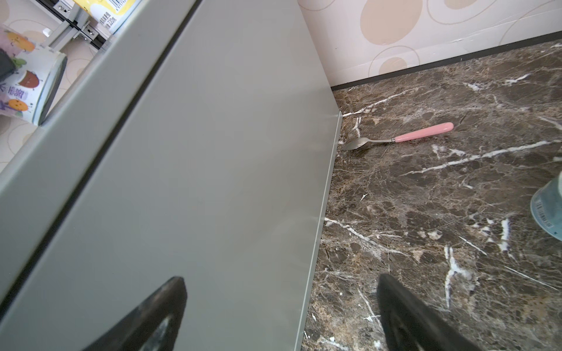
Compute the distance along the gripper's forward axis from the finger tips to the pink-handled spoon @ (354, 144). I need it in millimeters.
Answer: Around 318 mm to go.
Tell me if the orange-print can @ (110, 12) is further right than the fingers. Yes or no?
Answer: No
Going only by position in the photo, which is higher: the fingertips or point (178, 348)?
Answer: The fingertips are higher in the photo.
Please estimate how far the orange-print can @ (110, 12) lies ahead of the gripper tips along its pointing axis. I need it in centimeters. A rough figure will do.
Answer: I'd say 21 cm.
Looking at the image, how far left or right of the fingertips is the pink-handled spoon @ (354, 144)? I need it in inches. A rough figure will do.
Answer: Probably 6 in right.
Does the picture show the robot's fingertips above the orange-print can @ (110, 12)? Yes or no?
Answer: No.
